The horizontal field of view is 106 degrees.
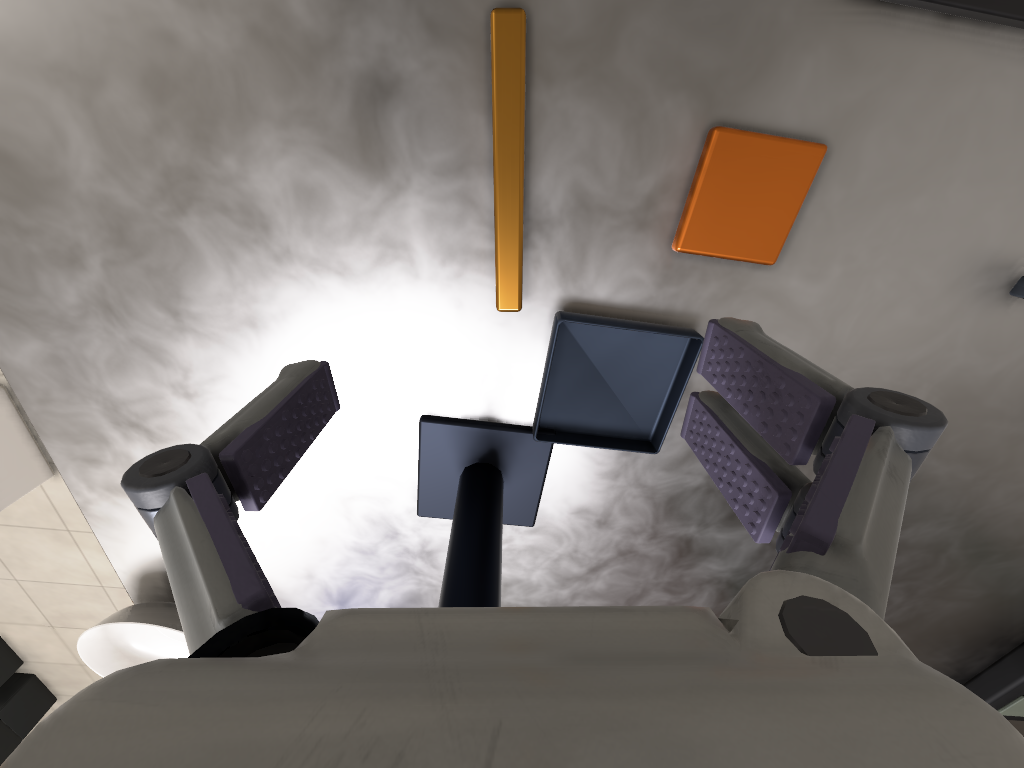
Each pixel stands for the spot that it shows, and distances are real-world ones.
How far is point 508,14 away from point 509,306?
180mm

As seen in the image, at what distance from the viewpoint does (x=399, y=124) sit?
10.79 inches

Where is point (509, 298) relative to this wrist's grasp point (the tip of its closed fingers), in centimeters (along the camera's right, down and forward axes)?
(-0.3, -6.9, 18.5)

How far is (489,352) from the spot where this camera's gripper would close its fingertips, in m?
0.23

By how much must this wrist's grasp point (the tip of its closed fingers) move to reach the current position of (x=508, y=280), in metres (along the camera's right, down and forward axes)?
(-0.003, -0.082, 0.177)

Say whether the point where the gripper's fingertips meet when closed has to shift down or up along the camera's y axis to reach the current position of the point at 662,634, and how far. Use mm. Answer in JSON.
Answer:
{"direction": "down", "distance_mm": 26}

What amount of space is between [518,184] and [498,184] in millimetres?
14

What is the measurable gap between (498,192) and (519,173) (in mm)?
19

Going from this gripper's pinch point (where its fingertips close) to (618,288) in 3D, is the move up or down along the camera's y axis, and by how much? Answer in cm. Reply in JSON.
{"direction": "up", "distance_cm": 8.2}

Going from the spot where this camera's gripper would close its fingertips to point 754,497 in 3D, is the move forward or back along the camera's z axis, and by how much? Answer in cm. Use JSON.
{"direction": "back", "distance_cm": 3.1}

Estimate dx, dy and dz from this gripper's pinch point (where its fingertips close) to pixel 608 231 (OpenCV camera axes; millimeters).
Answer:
(77, -122, 179)

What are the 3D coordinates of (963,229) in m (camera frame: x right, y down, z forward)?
(0.362, -0.124, 0.309)

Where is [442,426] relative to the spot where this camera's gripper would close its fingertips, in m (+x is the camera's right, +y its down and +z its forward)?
(-0.070, 0.043, 0.256)

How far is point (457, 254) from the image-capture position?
0.32m

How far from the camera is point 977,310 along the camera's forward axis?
342mm

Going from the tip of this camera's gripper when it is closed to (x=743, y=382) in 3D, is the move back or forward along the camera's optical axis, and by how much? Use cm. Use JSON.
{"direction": "back", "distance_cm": 2.9}

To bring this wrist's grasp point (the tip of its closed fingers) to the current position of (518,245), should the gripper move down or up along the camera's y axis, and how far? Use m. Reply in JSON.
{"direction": "up", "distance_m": 0.105}

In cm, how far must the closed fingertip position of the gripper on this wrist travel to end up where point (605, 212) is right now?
23.0

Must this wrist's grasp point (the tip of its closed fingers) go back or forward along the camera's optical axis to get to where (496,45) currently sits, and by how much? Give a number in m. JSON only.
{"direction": "forward", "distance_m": 0.107}

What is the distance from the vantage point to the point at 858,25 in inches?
9.80
